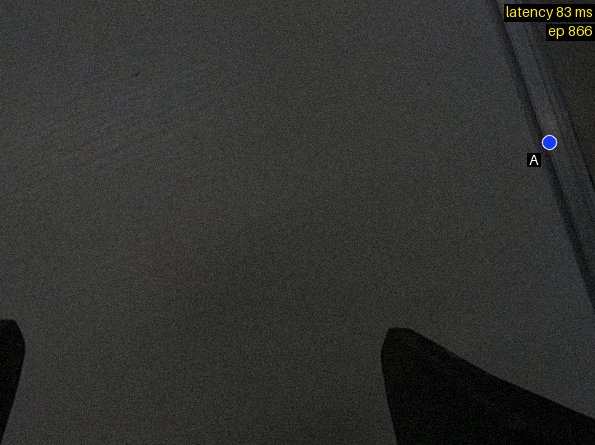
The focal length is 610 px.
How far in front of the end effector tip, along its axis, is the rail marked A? 20.4 centimeters
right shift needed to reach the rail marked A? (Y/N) Y
